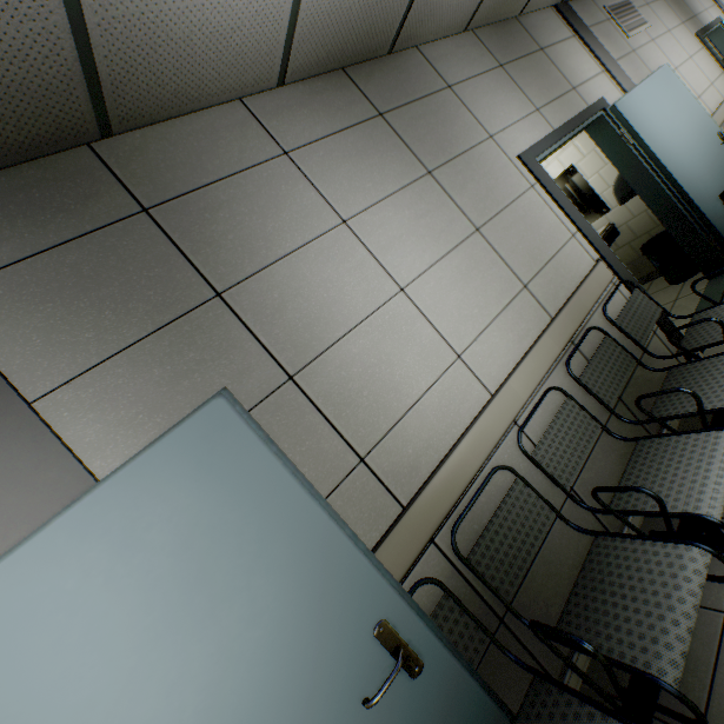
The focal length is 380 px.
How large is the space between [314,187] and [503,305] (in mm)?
1317

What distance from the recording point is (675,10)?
577 centimetres

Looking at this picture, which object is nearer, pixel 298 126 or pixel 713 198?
pixel 298 126

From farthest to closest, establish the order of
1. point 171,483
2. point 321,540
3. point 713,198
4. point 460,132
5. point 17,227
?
point 713,198, point 460,132, point 17,227, point 321,540, point 171,483

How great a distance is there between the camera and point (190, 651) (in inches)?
44.7

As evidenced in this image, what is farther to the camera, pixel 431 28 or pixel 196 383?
pixel 431 28

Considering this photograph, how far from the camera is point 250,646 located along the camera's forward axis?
3.88 ft

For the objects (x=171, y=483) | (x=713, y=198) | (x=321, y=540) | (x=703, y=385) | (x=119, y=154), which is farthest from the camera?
(x=713, y=198)

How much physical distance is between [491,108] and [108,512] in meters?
3.54

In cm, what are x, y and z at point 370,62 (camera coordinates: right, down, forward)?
(6, -204, 257)

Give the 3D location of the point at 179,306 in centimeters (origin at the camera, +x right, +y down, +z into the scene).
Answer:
(-77, -23, 160)

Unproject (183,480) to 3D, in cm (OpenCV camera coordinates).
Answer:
(-58, 39, 124)

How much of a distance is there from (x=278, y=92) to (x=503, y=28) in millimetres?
2661

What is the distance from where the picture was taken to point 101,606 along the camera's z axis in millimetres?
1098

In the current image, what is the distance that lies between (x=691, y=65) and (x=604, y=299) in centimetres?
532

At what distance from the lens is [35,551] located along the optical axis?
42.7 inches

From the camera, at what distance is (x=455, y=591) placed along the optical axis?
65.8 inches

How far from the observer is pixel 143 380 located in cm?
146

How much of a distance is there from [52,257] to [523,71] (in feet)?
12.8

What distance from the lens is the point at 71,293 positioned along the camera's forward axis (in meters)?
1.46

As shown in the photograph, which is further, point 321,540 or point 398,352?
point 398,352

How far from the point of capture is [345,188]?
214 cm

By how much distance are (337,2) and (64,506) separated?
8.49ft
